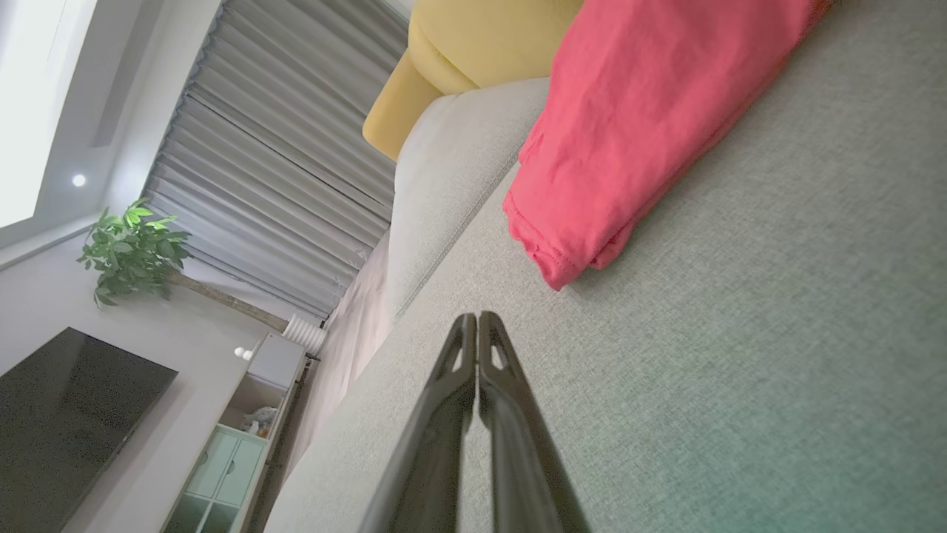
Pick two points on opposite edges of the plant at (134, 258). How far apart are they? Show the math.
Real size ~ 68.3 cm
Edges: (127, 207), (139, 294)
Size in pixels = sqrt((139 - 127)**2 + (294 - 207)**2) = 88 px
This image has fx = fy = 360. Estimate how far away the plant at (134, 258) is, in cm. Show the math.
Depth = focal length * real size / size in pixels = 360 * 68.3 / 88 = 279.4 cm
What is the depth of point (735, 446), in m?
0.12
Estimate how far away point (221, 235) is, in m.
3.56
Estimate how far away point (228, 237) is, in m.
3.58
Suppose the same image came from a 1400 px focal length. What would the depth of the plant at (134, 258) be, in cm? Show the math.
Depth = focal length * real size / size in pixels = 1400 * 68.3 / 88 = 1086.6 cm
